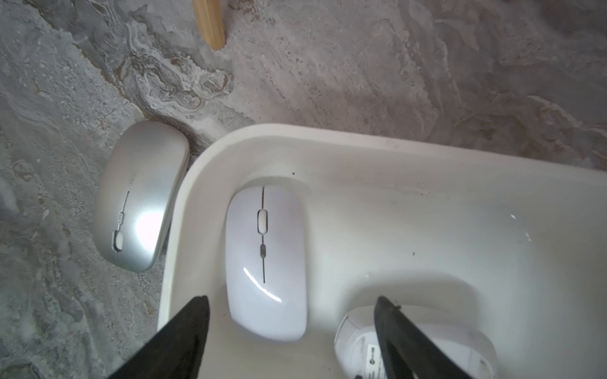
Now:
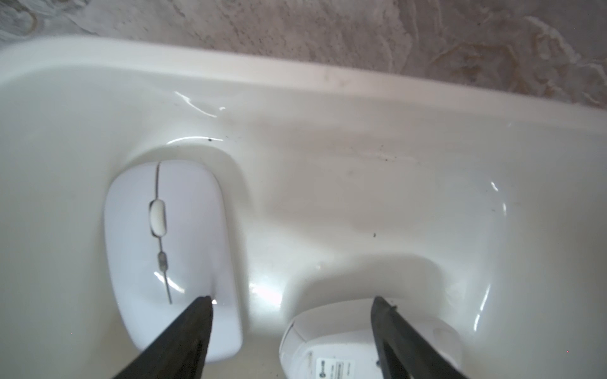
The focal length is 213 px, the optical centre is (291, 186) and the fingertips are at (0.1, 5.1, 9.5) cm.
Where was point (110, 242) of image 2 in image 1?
[229, 234]
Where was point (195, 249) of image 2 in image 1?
[284, 244]
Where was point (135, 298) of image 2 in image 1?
[239, 276]
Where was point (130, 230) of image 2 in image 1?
[243, 228]
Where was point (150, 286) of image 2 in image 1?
[251, 268]
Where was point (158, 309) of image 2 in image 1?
[253, 286]
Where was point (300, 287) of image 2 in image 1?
[351, 292]
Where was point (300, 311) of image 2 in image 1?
[352, 308]
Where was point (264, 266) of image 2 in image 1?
[326, 270]
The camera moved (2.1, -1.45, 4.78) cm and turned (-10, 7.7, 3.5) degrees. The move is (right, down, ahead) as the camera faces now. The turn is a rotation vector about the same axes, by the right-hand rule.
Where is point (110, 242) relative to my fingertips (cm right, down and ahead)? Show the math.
Same point in image 1: (229, 234)
Lens distortion: small
With the camera's turn undone = (229, 234) rotated by (10, -7.7, -3.5) degrees = (201, 202)
Shift in x = 201 - 110 = 91 px
Pixels from centre = 201 - 291 = -90 px
Depth = (focal length * move right - pixels from centre * move ahead) / shift = (213 * 2.1 - (-90) * 4.78) / 91 = (447.3 - (-430.2)) / 91 = 877.5 / 91 = 9.6 cm
Right of the camera = (x - centre x) * depth / focal length = (110 - 291) * 9.6 / 213 = -8.2 cm
Down from the camera = (y - centre y) * depth / focal length = (242 - 186) * 9.6 / 213 = 2.5 cm
From the fingertips = (right, down, depth) - fingertips = (-8.2, 2.5, 9.6) - (0.1, 5.1, 9.5) = (-8.3, -2.6, 0.1) cm
Between the fingers? no
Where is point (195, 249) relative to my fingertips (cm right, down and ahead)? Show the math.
Same point in image 1: (284, 244)
Lens distortion: small
With the camera's turn undone = (284, 244) rotated by (10, -7.7, -3.5) degrees = (258, 207)
Shift in x = 258 - 195 = 63 px
Pixels from centre = 258 - 291 = -33 px
Depth = (focal length * move right - pixels from centre * move ahead) / shift = (213 * 2.1 - (-33) * 4.78) / 63 = (447.3 - (-157.74)) / 63 = 605.04 / 63 = 9.6 cm
Right of the camera ≈ -4.3 cm
Down from the camera ≈ 2.6 cm
From the fingertips = (right, down, depth) - fingertips = (-4.3, 2.6, 9.6) - (0.1, 5.1, 9.5) = (-4.4, -2.5, 0.1) cm
Between the fingers? no
